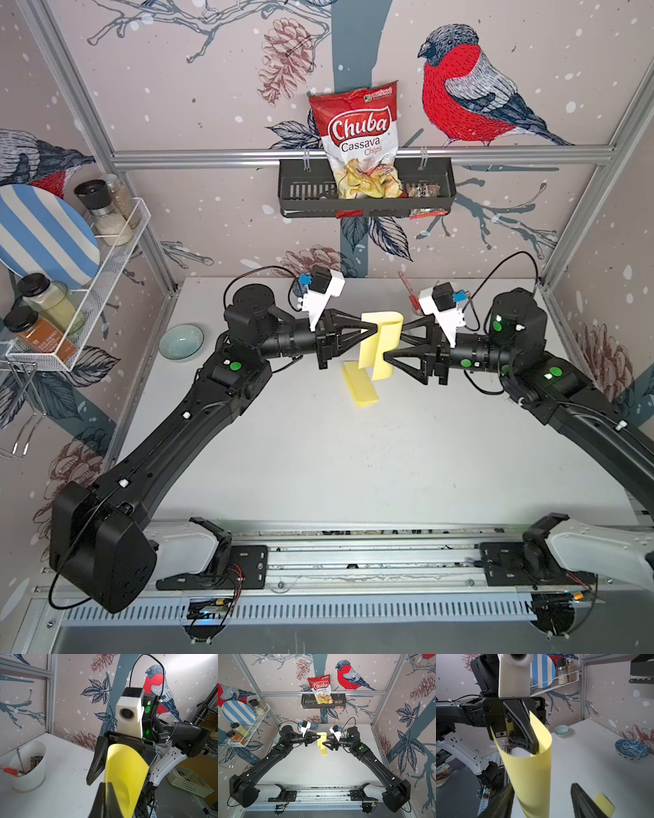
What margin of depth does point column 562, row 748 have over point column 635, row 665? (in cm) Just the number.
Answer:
33.0
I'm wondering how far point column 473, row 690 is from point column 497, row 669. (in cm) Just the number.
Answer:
52.2
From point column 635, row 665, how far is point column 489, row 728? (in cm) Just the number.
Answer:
43.7
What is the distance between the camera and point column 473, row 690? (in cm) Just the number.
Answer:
53.9
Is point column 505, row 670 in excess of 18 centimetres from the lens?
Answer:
No
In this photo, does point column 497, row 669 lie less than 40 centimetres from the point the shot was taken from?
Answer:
Yes
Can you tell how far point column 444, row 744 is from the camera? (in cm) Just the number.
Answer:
32.3
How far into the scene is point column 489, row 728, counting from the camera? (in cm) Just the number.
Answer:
14.0
